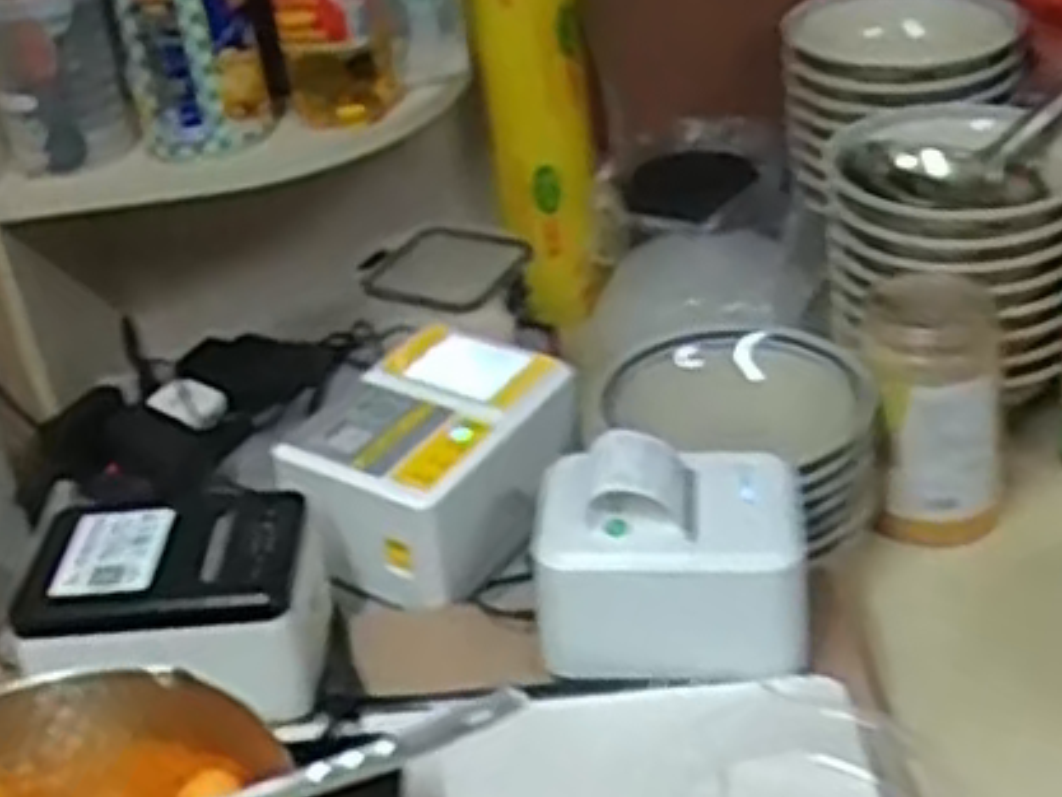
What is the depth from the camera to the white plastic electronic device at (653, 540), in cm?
80.6
